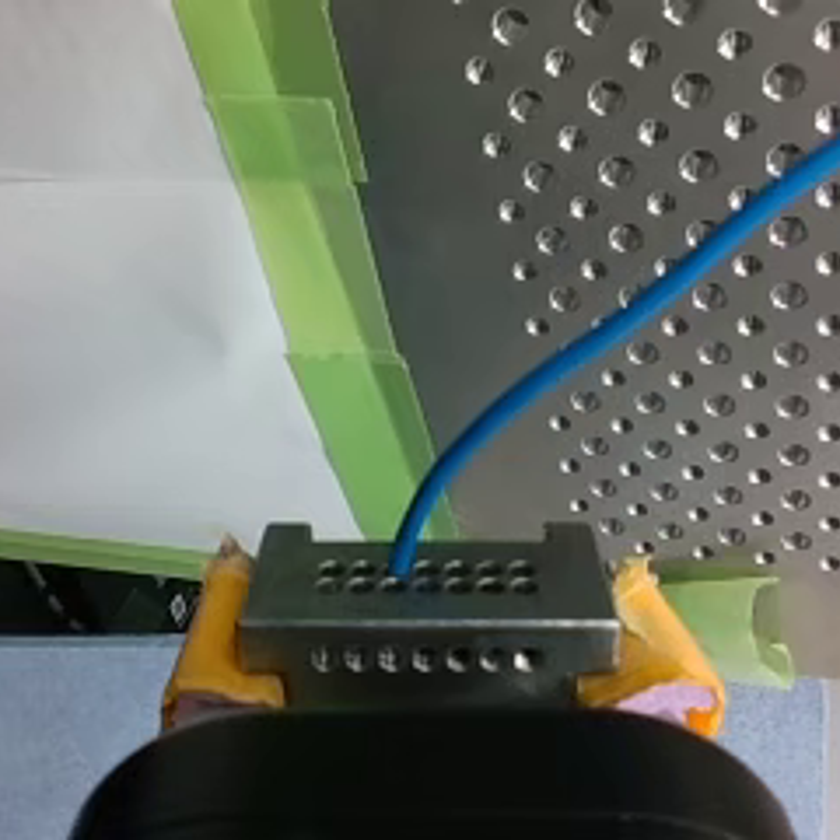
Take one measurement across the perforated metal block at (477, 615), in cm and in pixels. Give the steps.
True span ≈ 4.0 cm
Edge pixels: (246, 615), (614, 615)
Span in pixels = 614 − 246 = 368 px
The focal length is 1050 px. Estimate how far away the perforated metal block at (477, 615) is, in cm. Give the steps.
Depth = focal length × true span ÷ span in pixels = 1050 × 4.0 ÷ 368 = 11.4 cm
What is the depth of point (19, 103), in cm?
32.8
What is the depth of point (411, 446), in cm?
37.4
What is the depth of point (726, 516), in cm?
34.9
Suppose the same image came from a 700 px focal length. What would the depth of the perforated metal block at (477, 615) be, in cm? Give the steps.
Depth = focal length × true span ÷ span in pixels = 700 × 4.0 ÷ 368 = 7.6 cm
